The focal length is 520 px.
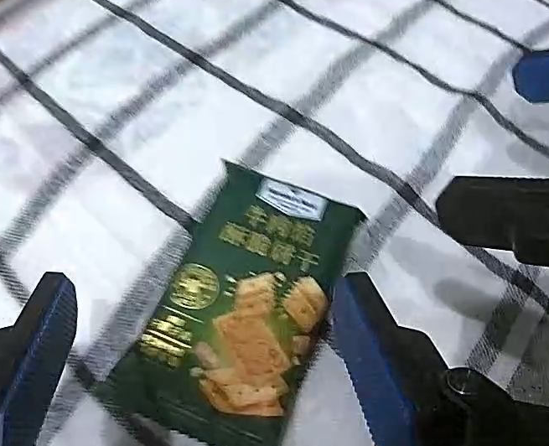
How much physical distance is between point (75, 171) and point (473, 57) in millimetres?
185

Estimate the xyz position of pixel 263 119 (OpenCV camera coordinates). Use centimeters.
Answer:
(-0.4, -4.0, 19.7)

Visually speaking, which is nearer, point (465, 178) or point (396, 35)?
point (465, 178)

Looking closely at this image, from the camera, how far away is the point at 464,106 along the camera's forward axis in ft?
0.68

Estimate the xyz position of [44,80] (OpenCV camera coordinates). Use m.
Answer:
(-0.101, -0.061, 0.203)

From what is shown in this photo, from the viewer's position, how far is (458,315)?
16.0 cm

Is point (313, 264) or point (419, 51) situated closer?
point (313, 264)

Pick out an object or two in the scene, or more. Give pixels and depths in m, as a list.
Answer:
- green cracker packet (240, 318): 0.145 m

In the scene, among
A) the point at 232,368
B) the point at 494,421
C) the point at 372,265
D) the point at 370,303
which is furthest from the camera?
the point at 372,265

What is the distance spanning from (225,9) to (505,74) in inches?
5.47

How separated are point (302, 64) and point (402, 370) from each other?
6.20 inches

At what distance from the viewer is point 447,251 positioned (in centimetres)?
17.1

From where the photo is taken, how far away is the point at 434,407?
0.08m

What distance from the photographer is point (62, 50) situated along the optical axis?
21.4cm

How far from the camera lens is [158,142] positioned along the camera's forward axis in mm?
189

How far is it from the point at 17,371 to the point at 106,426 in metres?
0.07

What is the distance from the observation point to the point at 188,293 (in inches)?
5.82

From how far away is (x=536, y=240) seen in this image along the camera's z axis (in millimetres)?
101
